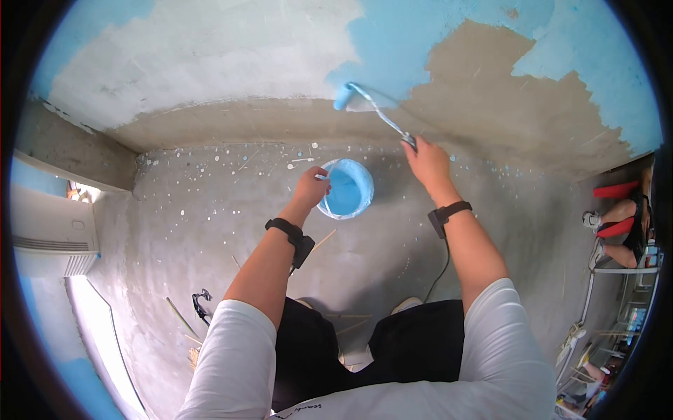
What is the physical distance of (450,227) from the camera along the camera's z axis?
38.6cm

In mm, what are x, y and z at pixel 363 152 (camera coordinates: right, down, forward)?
(88, -173, 783)

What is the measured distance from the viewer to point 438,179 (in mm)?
431

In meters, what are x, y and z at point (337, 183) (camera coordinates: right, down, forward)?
(-0.006, -0.054, 0.744)

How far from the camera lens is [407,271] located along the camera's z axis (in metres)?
0.716

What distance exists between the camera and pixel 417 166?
1.524 ft

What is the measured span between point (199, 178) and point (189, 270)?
387mm

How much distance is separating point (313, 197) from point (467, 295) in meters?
0.358

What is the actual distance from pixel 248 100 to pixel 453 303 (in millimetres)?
716

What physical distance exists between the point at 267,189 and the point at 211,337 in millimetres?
618

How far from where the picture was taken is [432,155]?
0.436 metres

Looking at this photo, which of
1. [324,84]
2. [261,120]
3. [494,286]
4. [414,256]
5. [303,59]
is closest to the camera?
[494,286]

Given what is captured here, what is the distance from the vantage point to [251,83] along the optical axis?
42.5 centimetres

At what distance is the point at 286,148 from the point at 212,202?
14.46 inches

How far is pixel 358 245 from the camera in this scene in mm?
730

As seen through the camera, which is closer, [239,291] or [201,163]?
[239,291]

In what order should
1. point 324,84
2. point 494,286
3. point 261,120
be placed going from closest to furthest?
1. point 494,286
2. point 324,84
3. point 261,120

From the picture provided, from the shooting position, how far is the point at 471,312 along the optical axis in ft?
0.859

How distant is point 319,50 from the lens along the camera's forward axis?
1.098 feet

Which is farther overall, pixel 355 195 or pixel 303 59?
pixel 355 195

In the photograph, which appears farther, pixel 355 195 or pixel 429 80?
pixel 355 195

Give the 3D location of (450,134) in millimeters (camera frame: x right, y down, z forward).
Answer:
(375, -219, 642)

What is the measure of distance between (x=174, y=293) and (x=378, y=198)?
0.974 m
